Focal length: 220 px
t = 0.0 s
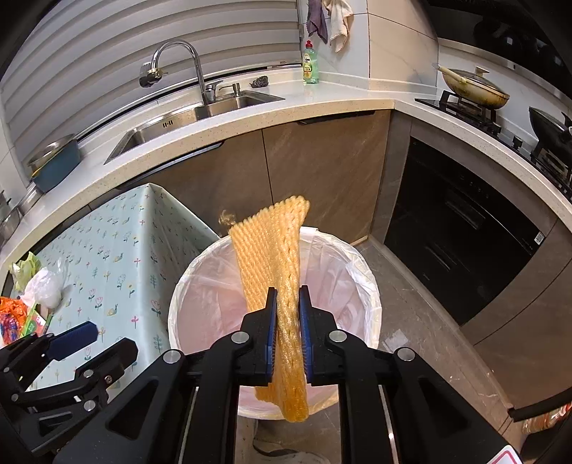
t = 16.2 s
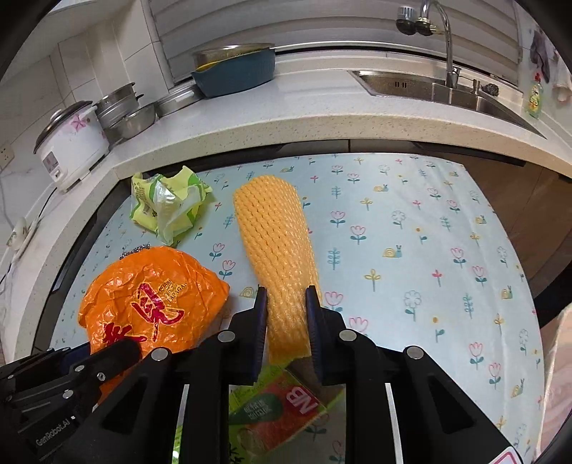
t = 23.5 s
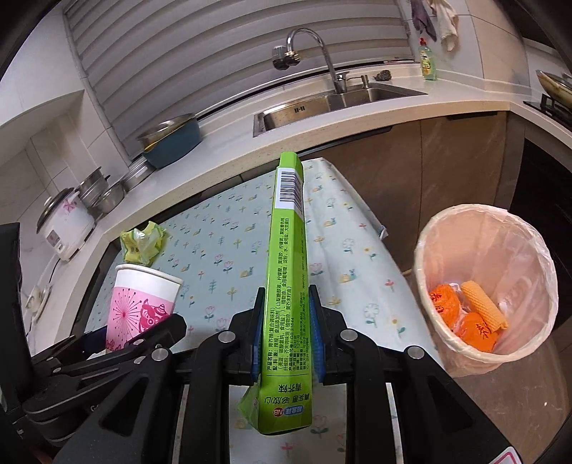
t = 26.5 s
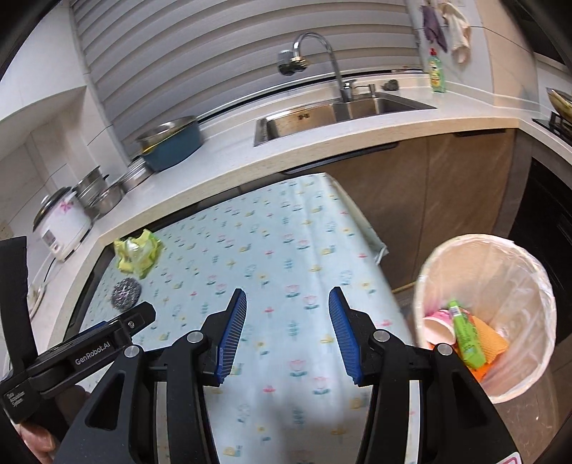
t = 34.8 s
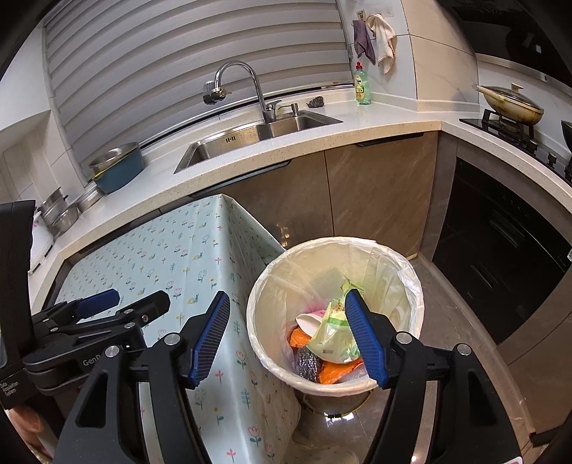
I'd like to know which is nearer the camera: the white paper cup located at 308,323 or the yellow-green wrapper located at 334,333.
the yellow-green wrapper

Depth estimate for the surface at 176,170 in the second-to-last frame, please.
roughly 66.3 cm

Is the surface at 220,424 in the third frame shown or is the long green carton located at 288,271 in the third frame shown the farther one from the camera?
the long green carton located at 288,271 in the third frame shown

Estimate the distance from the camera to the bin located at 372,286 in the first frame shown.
roughly 23.1 cm

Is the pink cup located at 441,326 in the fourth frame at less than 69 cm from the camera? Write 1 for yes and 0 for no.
1

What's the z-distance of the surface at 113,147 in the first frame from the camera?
roughly 55.2 cm

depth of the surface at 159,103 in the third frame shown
roughly 79.4 cm

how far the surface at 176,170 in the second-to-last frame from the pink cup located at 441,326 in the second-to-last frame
roughly 84.1 cm

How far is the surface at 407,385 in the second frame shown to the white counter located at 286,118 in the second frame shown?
roughly 32.8 cm

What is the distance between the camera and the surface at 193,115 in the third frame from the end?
roughly 75.1 cm

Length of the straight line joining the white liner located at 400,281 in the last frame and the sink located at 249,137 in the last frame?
roughly 91.0 cm

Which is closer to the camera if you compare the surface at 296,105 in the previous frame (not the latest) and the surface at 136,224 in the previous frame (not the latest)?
the surface at 136,224 in the previous frame (not the latest)

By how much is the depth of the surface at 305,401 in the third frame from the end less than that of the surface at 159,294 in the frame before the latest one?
26.9 cm

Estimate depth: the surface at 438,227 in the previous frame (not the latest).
roughly 66.4 cm

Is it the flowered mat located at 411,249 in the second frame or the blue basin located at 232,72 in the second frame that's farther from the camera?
the blue basin

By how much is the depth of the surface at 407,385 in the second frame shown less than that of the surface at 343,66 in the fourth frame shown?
72.7 cm

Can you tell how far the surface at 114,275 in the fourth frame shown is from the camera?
roughly 45.9 cm

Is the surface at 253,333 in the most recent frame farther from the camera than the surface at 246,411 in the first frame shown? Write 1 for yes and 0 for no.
1

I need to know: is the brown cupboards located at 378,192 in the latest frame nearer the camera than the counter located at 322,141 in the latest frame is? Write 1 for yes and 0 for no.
0

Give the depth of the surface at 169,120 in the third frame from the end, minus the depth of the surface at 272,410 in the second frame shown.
67.1 cm

